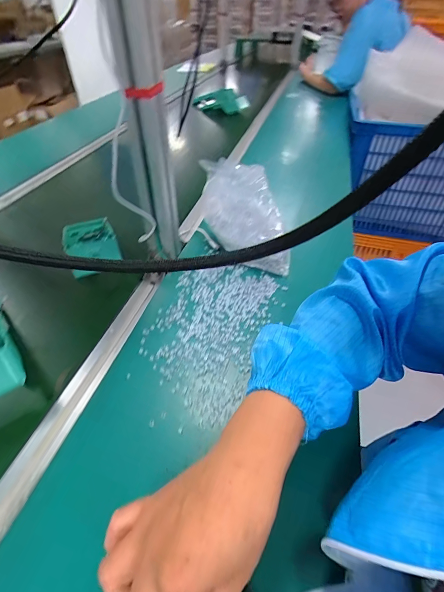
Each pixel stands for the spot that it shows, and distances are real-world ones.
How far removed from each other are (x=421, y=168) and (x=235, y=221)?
0.81m

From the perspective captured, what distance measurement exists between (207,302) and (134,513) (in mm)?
295

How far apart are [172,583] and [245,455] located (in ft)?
0.25

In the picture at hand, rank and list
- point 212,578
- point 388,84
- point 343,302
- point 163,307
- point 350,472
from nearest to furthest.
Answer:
1. point 212,578
2. point 343,302
3. point 350,472
4. point 163,307
5. point 388,84

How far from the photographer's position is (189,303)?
477 millimetres

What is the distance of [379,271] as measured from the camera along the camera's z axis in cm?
30.4

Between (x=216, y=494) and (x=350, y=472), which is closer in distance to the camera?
(x=216, y=494)

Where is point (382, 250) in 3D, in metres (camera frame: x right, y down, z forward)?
(0.639, -0.181, 1.257)

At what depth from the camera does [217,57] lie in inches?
82.18

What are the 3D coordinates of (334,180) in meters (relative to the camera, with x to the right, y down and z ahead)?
(0.411, -0.423, 1.157)

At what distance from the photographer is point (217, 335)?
0.43 meters

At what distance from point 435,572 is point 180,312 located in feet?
1.19

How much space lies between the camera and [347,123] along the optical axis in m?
1.03

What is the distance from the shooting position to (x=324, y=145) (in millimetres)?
1072

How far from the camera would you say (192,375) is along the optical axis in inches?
15.12

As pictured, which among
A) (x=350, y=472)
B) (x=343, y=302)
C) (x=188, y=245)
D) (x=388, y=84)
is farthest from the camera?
(x=388, y=84)

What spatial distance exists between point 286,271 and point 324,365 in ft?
1.01

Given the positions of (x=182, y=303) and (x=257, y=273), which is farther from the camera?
(x=257, y=273)

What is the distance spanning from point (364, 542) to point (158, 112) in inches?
17.97

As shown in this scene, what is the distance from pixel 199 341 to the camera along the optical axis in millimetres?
424

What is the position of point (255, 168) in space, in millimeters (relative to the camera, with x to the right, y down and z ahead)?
(53, -201, 498)

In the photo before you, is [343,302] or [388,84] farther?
[388,84]

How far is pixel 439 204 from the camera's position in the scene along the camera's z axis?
108.1cm
